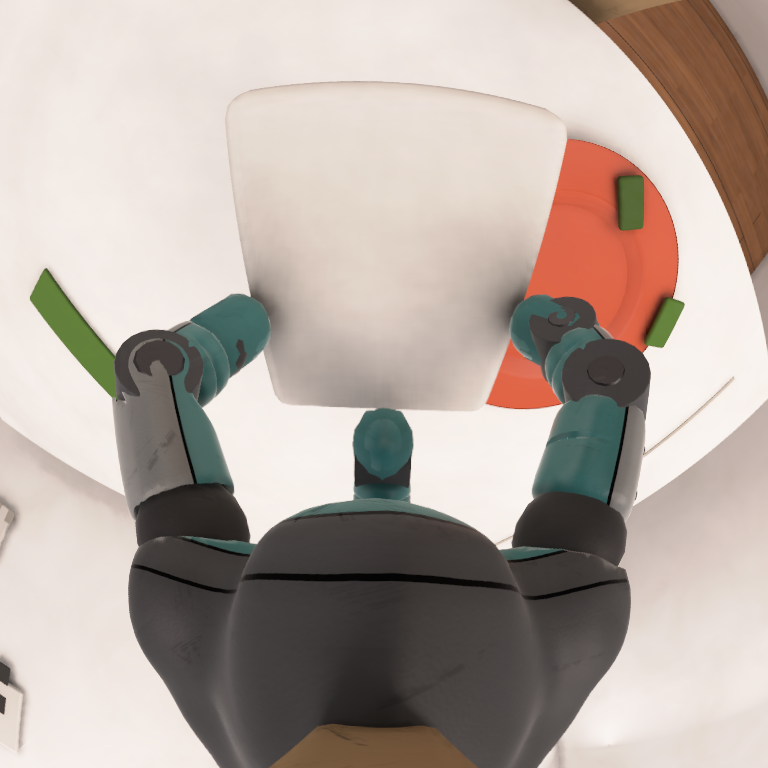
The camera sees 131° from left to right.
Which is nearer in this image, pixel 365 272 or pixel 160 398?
pixel 160 398

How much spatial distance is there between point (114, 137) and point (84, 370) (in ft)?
1.244

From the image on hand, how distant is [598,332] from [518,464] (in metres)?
0.493

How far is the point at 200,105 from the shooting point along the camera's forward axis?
19.0cm

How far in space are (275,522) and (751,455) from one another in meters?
1.714

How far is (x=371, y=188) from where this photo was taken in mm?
82

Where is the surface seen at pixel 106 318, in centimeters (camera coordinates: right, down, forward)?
(-37.1, -8.7, 33.6)

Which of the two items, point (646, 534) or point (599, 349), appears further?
point (646, 534)

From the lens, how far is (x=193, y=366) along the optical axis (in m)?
0.072

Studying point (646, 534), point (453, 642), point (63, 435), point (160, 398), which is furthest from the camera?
point (646, 534)

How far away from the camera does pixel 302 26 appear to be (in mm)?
151

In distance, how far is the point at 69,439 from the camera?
547mm

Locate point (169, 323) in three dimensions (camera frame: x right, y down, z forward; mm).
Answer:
(-259, -73, 345)

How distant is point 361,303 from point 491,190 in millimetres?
55

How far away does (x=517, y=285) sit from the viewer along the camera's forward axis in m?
0.103

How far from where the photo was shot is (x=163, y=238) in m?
0.274

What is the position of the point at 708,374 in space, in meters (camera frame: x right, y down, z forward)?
(0.538, -0.016, 0.372)

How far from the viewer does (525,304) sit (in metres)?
0.099

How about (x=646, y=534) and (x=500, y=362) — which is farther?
(x=646, y=534)

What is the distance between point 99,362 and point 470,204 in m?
0.538

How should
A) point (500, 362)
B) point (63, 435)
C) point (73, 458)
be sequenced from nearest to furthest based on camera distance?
point (500, 362)
point (63, 435)
point (73, 458)

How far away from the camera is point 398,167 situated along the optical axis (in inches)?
3.04

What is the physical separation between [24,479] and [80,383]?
2.174ft
